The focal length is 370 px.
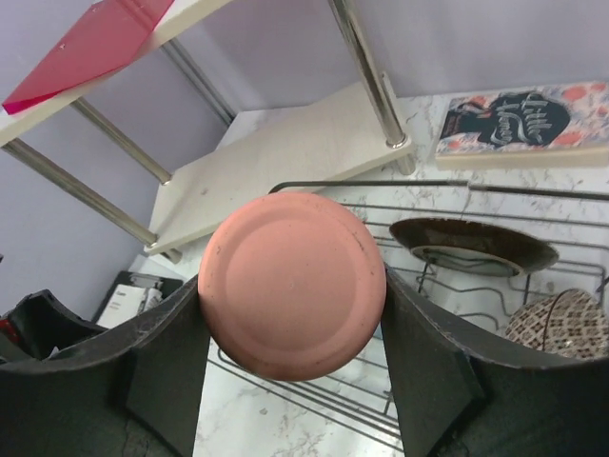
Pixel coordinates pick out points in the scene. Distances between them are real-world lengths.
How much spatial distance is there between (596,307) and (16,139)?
26.86 inches

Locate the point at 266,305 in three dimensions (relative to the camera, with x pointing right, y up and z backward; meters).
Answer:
(-0.011, -0.024, -0.118)

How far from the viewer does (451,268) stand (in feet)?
1.364

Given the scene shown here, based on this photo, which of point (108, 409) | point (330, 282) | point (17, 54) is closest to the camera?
point (108, 409)

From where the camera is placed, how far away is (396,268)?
19.31 inches

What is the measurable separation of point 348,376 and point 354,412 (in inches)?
1.61

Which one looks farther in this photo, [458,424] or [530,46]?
[530,46]

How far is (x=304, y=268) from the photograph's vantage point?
118 mm

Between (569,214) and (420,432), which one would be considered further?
(569,214)

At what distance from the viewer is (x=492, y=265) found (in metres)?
0.360

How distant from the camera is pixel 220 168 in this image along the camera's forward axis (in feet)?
2.311

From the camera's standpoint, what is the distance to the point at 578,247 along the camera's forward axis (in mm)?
406

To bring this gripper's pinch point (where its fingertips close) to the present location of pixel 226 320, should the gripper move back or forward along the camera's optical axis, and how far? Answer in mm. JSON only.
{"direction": "back", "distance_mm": 31}

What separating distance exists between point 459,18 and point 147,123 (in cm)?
62.6

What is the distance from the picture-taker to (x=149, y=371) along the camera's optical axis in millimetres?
81

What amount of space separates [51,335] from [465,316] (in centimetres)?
41.8

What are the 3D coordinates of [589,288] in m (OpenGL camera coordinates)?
(0.297, -0.062, -0.381)

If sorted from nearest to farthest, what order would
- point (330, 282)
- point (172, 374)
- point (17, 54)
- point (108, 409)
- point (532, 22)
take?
point (108, 409) → point (172, 374) → point (330, 282) → point (532, 22) → point (17, 54)

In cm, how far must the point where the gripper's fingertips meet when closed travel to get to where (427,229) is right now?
23.2

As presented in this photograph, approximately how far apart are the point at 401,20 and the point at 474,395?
0.605 meters

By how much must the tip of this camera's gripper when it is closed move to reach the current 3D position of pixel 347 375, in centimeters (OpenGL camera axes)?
(5.6, -15.7, -30.1)

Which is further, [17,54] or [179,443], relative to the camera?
[17,54]

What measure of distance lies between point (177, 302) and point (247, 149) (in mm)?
616

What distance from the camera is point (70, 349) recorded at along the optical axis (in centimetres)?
7.9

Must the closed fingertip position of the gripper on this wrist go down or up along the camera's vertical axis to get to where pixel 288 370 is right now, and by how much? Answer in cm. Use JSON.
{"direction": "down", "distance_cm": 2.4}

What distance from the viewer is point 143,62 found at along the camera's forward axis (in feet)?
2.533

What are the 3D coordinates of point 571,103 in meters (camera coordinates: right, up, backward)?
(0.349, 0.163, -0.478)
